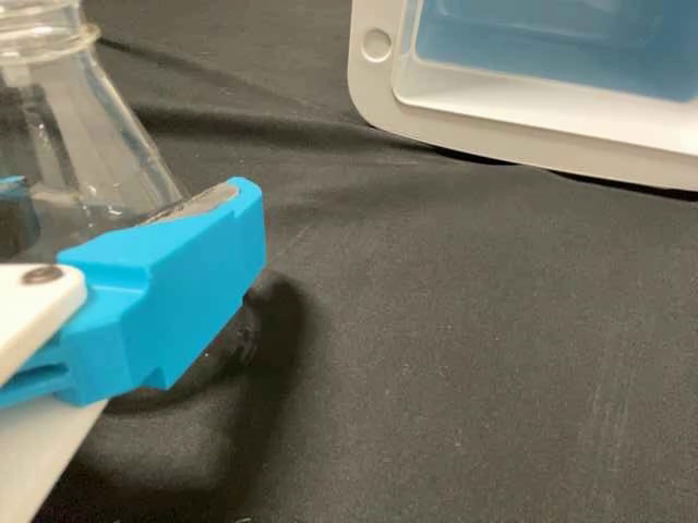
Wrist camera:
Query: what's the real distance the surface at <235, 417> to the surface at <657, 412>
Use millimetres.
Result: 157
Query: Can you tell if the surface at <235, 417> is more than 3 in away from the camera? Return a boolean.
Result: true
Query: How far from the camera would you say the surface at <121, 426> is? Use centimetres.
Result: 16.5
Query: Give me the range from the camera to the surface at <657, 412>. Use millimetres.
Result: 181
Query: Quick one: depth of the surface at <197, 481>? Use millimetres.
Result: 152
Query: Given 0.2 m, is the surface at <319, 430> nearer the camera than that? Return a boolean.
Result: true
